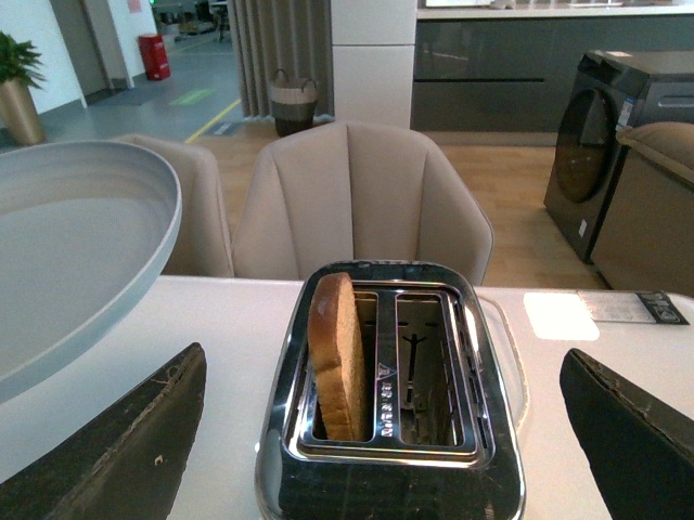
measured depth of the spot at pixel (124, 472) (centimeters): 6.9
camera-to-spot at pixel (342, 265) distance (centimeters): 40.8
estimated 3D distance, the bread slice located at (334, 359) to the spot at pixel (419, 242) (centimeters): 67.8
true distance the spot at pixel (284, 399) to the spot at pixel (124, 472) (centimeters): 21.8
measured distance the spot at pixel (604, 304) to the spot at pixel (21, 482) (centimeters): 74.2
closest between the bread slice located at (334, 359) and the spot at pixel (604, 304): bread slice located at (334, 359)
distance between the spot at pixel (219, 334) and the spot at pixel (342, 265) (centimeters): 29.6
